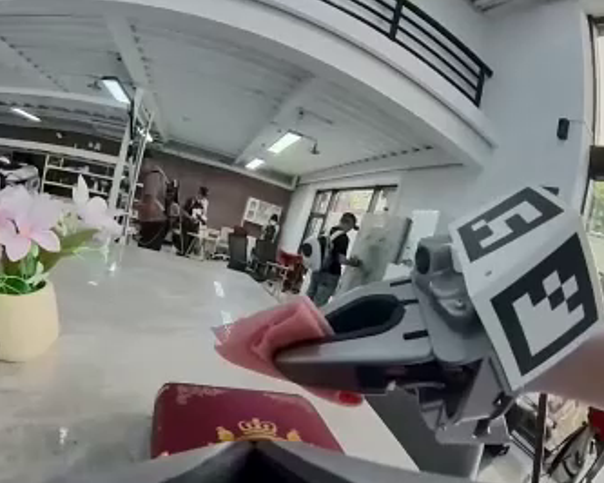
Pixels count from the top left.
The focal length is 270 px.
Question: hey which is further back, pixel (468, 291) or the red cover at (234, 423)
Answer: red cover at (234, 423)

Question: Order pixel (220, 373) and pixel (356, 347) by distance to the camera: which is closest?
Answer: pixel (356, 347)

Question: How much distance separates the camera from pixel (434, 289) (centimetres)? Digits only.
Answer: 15.7

Question: Estimate the distance between the camera and pixel (410, 138). Give it in centimetres. Digits only.
Answer: 355.6

Question: Can you tell how far pixel (225, 118) is from the camera (centimetres)? Digits only.
Answer: 438.2

Question: Please determine how far apart the red cover at (234, 423) and pixel (468, 291) are. Give it in centimetres. Digits only.
Answer: 19.6

